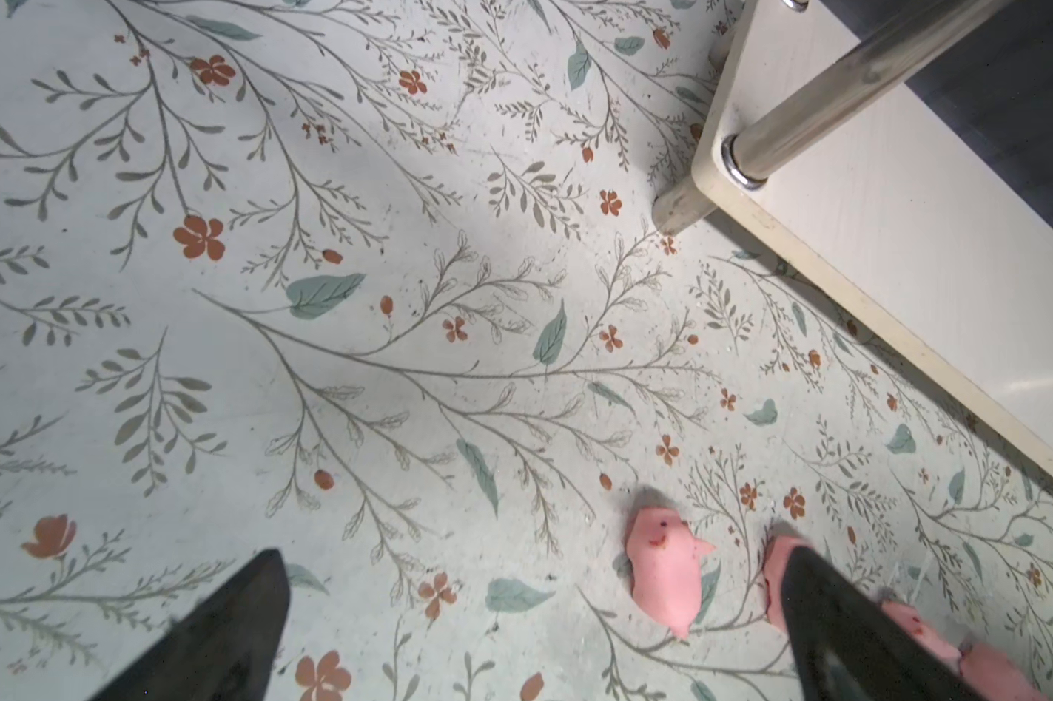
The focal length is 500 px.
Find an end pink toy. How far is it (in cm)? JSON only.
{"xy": [664, 549], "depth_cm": 22.0}
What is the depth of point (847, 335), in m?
0.358
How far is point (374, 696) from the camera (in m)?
0.182
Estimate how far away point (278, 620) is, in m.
0.092
